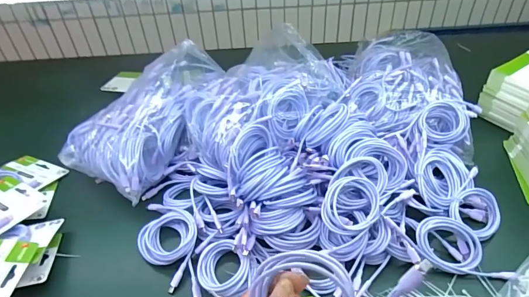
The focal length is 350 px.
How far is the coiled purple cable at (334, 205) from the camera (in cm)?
49.3
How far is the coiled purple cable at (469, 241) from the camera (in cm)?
48.5
